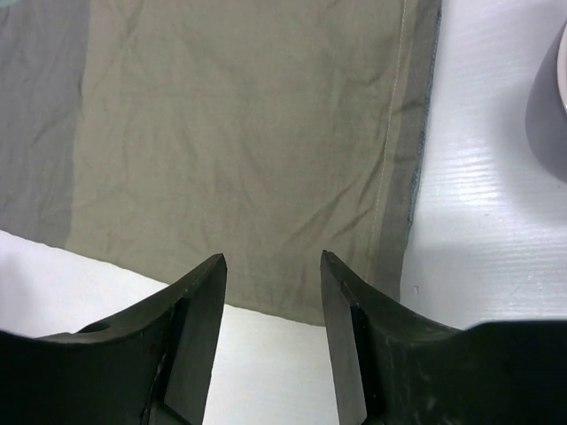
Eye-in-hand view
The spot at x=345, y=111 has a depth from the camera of 24.1 cm.
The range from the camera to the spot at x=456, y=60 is 21.2 cm.
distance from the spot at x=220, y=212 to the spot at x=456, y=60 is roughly 19.7 cm
